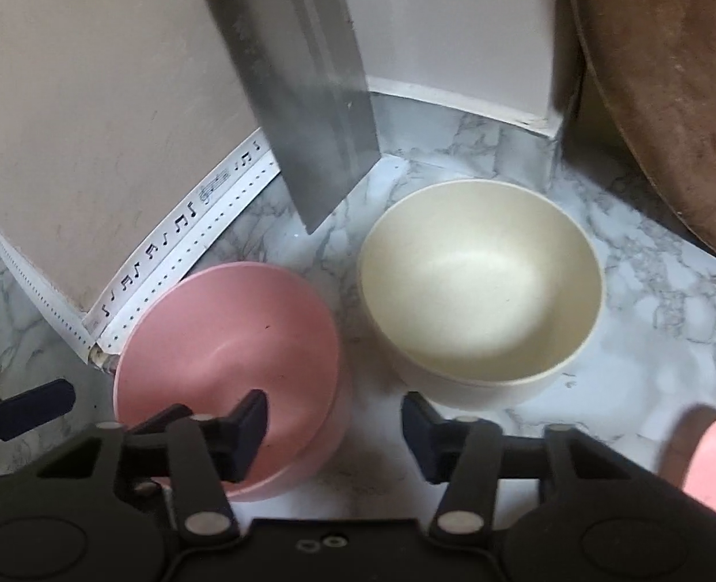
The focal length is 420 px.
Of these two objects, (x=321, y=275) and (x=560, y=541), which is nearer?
(x=560, y=541)

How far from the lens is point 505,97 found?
0.238m

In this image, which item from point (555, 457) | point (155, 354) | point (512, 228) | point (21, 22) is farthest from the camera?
point (512, 228)

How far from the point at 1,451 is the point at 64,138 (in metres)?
0.252

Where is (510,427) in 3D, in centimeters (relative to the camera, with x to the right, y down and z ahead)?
(7.6, 6.7, 19.5)

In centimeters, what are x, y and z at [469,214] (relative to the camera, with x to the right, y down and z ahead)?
(6.0, -4.1, 22.4)

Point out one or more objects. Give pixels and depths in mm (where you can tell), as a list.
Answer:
- cleaver (305, 98): 235 mm
- round board (702, 80)

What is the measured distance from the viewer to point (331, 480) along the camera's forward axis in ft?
0.641

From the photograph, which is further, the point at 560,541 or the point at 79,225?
the point at 79,225

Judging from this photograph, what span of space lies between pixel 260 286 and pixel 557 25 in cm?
21.3

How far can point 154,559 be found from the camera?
0.044 metres

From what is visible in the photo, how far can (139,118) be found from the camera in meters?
0.170

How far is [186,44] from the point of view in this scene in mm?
172

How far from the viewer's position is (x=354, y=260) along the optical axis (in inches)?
10.54

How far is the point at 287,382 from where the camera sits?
0.735 feet

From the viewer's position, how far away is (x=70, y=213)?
6.25 inches

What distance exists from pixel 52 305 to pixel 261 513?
0.578 ft

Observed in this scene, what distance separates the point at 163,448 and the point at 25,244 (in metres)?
0.132
